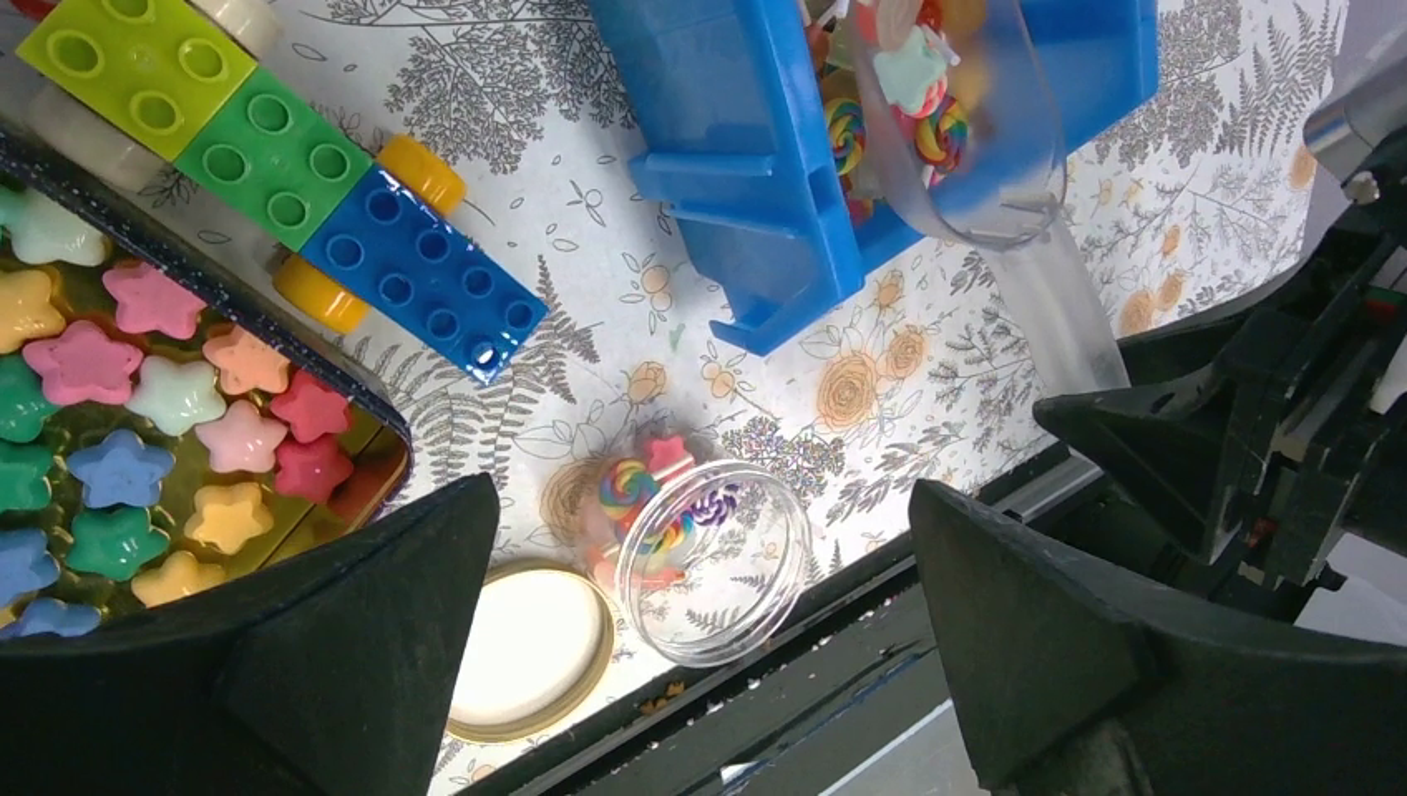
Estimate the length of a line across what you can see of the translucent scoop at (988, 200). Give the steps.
Real size ~ 5.1 cm
Opposite edges: (908, 221), (1064, 181)
Apparent size = sqrt((1064 - 908)**2 + (221 - 181)**2) = 161 px
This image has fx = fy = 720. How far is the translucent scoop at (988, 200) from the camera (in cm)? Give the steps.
Depth = focal length * real size / apparent size = 720 * 5.1 / 161 = 22.8 cm
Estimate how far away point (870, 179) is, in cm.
26.7
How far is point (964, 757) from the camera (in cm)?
54.5
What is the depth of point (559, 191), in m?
0.263
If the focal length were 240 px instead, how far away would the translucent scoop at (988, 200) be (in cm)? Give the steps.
Depth = focal length * real size / apparent size = 240 * 5.1 / 161 = 7.6 cm
